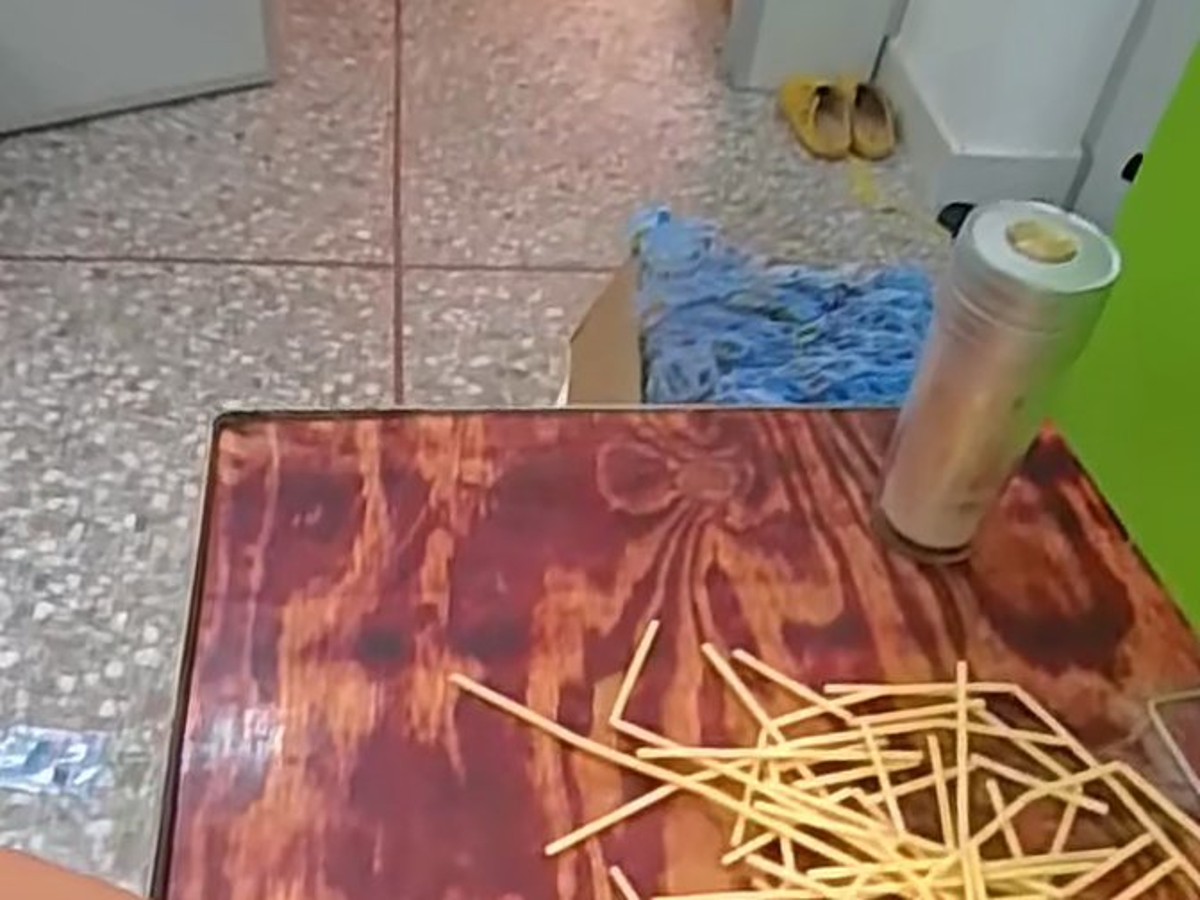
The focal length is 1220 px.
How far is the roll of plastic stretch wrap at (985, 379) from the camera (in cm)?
60.2
